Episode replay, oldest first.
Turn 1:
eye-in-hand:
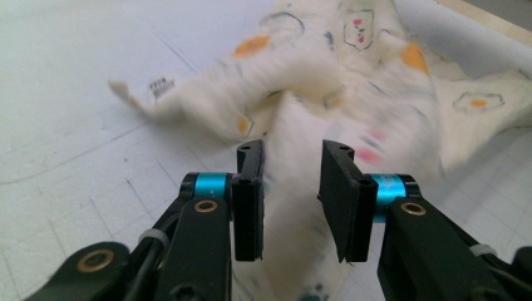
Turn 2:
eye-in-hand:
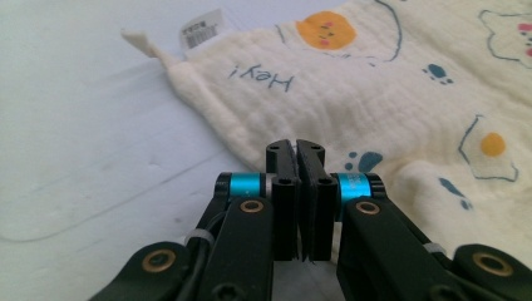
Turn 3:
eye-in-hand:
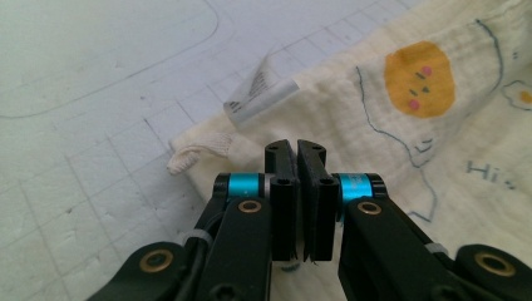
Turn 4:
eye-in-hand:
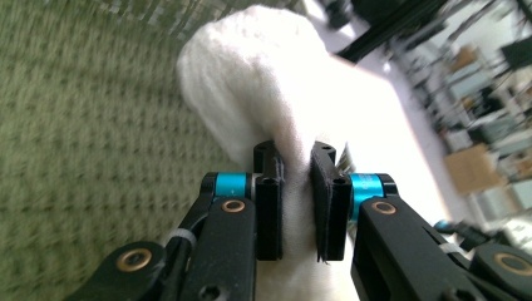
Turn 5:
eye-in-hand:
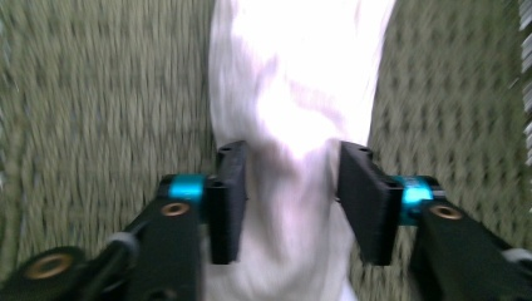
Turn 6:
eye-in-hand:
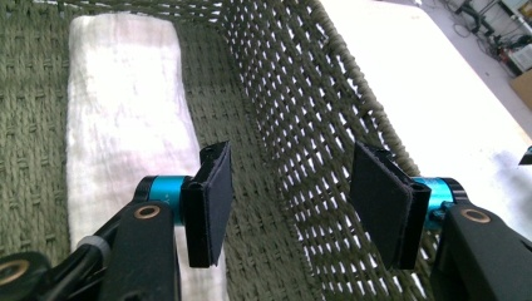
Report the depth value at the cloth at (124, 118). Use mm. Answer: 171mm
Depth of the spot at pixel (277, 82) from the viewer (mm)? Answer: 207mm
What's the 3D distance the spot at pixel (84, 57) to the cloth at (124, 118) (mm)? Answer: 54mm
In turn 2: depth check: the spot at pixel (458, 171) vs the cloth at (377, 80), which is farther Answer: the cloth at (377, 80)
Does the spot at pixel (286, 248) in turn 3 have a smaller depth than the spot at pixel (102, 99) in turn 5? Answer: yes
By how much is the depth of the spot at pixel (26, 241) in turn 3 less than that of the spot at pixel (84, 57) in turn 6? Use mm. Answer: 72mm
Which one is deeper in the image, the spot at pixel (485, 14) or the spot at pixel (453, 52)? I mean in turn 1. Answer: the spot at pixel (485, 14)
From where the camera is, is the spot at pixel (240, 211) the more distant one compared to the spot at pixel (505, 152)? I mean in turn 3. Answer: no
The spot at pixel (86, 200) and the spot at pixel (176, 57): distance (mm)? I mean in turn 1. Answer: 130mm
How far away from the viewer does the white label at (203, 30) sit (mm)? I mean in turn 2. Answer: 165mm
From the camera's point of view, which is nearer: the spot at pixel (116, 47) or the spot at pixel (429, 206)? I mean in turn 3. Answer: the spot at pixel (429, 206)
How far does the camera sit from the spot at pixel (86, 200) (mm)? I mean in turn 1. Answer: 143mm
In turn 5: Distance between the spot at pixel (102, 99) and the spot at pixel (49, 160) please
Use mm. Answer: 35mm
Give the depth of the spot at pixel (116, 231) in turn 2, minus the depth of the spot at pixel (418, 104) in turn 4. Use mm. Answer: -3138mm
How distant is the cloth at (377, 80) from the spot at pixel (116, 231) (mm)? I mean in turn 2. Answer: 140mm
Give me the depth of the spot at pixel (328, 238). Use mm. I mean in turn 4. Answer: 80mm
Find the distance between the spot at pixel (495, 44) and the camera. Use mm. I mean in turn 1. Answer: 307mm
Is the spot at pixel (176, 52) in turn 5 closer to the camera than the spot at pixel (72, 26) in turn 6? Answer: yes
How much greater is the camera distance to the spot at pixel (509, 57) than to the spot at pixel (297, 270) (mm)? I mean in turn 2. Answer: 67mm
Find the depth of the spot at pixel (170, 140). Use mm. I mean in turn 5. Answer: 125mm
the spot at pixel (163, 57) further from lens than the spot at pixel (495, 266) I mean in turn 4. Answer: yes
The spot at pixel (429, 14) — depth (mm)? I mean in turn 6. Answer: 2602mm
